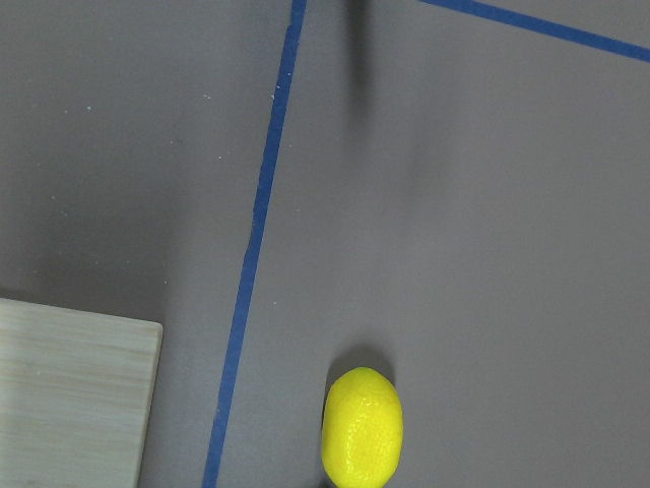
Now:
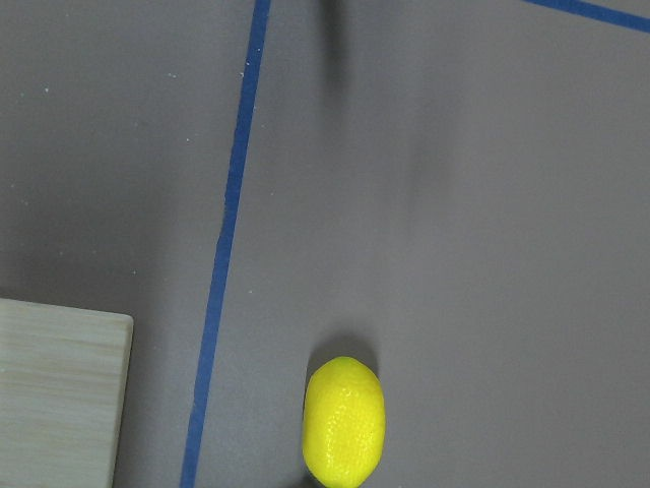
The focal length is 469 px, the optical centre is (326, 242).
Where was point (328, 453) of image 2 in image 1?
[348, 460]
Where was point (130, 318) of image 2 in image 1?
[160, 326]
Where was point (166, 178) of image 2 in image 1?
[198, 193]
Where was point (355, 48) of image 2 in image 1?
[380, 74]
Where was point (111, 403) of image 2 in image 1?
[140, 407]
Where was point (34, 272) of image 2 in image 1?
[70, 280]
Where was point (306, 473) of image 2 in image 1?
[324, 478]
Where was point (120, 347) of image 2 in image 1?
[150, 353]
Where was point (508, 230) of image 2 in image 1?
[521, 249]
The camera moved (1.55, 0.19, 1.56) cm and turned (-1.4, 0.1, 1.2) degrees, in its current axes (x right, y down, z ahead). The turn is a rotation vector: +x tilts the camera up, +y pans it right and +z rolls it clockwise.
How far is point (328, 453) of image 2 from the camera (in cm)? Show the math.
Same point in image 1: (348, 460)
Lens distortion: small
Corrected for the turn = (348, 460) rotated by (1.4, -0.1, -1.2) degrees = (351, 446)
Disparity in x = 351 - 328 = 23 px
Pixels from centre = 351 - 326 = 25 px
Depth = (focal length × move right - pixels from centre × move ahead) / disparity = (469 × 1.55 - 25 × 1.56) / 23 = (726.95 - 39) / 23 = 687.95 / 23 = 29.9 cm
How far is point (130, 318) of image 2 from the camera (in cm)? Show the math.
Same point in image 1: (160, 326)
Lens distortion: small
Corrected for the turn = (160, 326) rotated by (1.4, -0.1, -1.2) degrees = (161, 318)
Disparity in x = 161 - 130 = 31 px
Pixels from centre = 161 - 326 = -165 px
Depth = (focal length × move right - pixels from centre × move ahead) / disparity = (469 × 1.55 - (-165) × 1.56) / 31 = (726.95 - (-257.4)) / 31 = 984.35 / 31 = 31.8 cm
